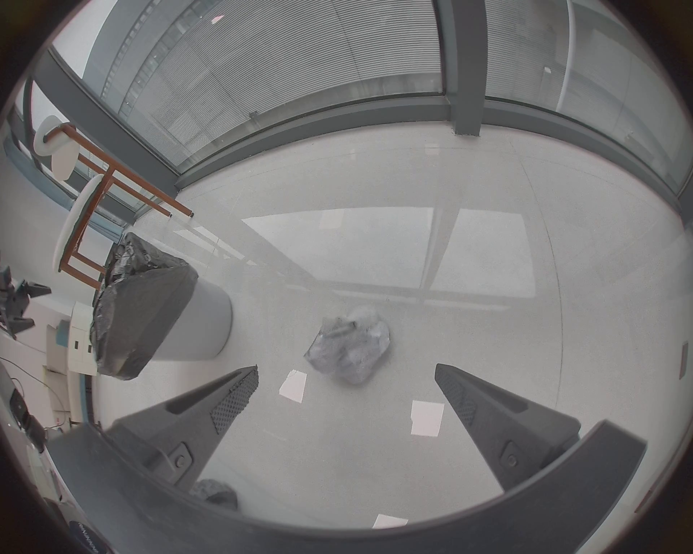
* **farther target (point (440, 300), point (379, 263)):** Point (379, 263)
* **farther target (point (510, 318), point (279, 402)):** Point (279, 402)
* **farther target (point (372, 180), point (439, 305)):** Point (372, 180)
* **3D dist point (440, 300) to point (439, 305):** 0.007 m
